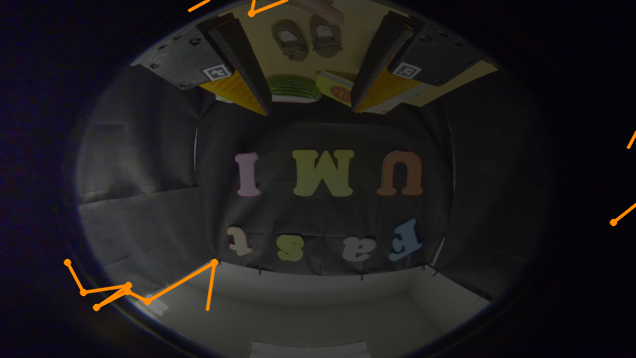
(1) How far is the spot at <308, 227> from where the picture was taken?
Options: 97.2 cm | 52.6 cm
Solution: 97.2 cm
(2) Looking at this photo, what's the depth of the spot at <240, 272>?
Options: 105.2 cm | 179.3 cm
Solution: 105.2 cm
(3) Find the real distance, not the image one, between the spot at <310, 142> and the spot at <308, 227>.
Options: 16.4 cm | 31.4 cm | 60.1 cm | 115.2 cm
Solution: 60.1 cm
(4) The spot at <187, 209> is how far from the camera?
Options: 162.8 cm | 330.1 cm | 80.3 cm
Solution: 80.3 cm
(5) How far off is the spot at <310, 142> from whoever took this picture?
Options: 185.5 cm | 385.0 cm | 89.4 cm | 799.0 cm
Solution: 89.4 cm
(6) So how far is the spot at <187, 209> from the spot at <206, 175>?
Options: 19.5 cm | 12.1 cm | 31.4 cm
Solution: 31.4 cm
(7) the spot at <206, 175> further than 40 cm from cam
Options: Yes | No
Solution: Yes
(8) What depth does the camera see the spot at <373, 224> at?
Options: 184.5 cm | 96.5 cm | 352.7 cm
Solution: 96.5 cm
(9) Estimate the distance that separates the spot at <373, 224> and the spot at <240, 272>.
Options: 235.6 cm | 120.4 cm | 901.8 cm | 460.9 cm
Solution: 120.4 cm
